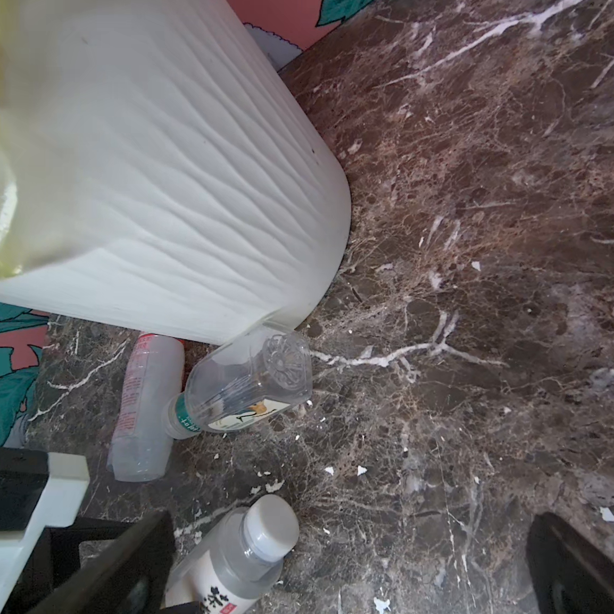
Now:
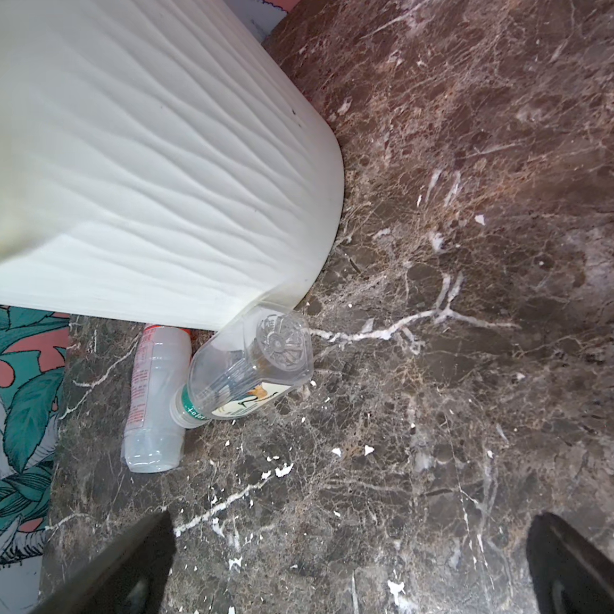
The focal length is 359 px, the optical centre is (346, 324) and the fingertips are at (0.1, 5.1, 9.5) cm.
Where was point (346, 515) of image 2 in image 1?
[336, 533]
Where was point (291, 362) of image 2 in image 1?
[292, 381]
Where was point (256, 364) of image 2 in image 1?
[260, 381]
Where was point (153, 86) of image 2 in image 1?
[200, 123]
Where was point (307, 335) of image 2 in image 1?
[306, 356]
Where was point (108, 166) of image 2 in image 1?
[152, 190]
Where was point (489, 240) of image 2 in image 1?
[483, 284]
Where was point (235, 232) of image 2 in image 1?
[254, 256]
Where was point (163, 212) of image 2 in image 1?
[193, 234]
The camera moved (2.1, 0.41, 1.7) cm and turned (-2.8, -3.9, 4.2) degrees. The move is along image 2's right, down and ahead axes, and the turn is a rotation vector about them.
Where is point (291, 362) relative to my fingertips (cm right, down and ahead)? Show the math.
Same point in image 1: (292, 381)
Lens distortion: small
With the camera's turn undone = (292, 381) rotated by (2.8, 3.9, -4.2) degrees = (321, 366)
Disparity in x = 321 - 291 = 30 px
Pixels from centre = 321 - 346 = -25 px
Depth = (focal length * move right - pixels from centre * move ahead) / disparity = (359 * 2.1 - (-25) * 1.7) / 30 = (753.9 - (-42.5)) / 30 = 796.4 / 30 = 26.5 cm
Right of the camera ≈ -4.1 cm
Down from the camera ≈ 2.6 cm
From the fingertips = (right, down, depth) - fingertips = (-4.1, 2.6, 26.5) - (0.1, 5.1, 9.5) = (-4.2, -2.5, 17.0) cm
Would closing now pinch that exact spot? no
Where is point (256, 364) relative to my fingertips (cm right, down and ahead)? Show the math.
Same point in image 1: (260, 381)
Lens distortion: small
With the camera's turn undone = (260, 381) rotated by (2.8, 3.9, -4.2) degrees = (290, 368)
Disparity in x = 290 - 256 = 34 px
Pixels from centre = 290 - 346 = -56 px
Depth = (focal length * move right - pixels from centre * move ahead) / disparity = (359 * 2.1 - (-56) * 1.7) / 34 = (753.9 - (-95.2)) / 34 = 849.1 / 34 = 25.0 cm
Right of the camera ≈ -6.3 cm
Down from the camera ≈ 2.6 cm
From the fingertips = (right, down, depth) - fingertips = (-6.3, 2.6, 25.0) - (0.1, 5.1, 9.5) = (-6.4, -2.5, 15.5) cm
Would closing now pinch that exact spot? no
